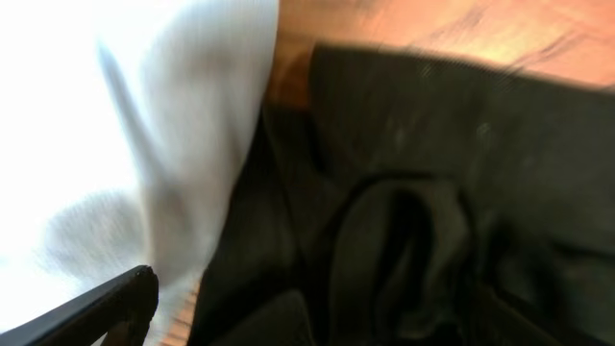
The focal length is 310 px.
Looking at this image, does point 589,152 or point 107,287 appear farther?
point 589,152

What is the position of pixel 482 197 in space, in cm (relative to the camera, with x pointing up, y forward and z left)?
(-0.8, 10.7, -6.0)

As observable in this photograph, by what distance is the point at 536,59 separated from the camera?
10.0 centimetres

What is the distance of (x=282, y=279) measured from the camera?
4.51 inches

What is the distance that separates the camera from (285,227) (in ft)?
0.37

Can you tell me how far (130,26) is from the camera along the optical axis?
92 mm

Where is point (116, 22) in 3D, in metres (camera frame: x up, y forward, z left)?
(0.045, 0.092, 0.057)

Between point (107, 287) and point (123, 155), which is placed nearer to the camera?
point (107, 287)

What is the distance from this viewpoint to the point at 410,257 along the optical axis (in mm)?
108

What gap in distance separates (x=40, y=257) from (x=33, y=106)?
0.05m

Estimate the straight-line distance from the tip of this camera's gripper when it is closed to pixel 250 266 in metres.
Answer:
0.03

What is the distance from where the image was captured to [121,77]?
0.10 m

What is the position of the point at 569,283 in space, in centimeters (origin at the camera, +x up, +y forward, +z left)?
(-3.8, 10.7, -9.0)

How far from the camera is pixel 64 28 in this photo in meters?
0.09

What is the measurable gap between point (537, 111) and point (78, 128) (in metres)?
0.15

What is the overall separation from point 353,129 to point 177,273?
77mm

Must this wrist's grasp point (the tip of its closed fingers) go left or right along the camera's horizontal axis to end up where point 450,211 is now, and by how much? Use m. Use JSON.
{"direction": "right", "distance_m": 0.049}

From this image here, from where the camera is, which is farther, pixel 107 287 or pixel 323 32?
pixel 323 32

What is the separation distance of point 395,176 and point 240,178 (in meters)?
0.05

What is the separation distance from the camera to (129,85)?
0.10 meters

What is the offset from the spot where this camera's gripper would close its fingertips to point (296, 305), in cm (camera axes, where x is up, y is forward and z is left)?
(-1.5, 2.0, 0.4)

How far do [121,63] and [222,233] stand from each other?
63mm

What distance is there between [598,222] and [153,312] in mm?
148

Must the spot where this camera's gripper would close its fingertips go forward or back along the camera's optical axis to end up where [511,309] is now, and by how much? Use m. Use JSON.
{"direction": "back", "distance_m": 0.025}

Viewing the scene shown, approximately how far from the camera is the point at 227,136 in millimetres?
98
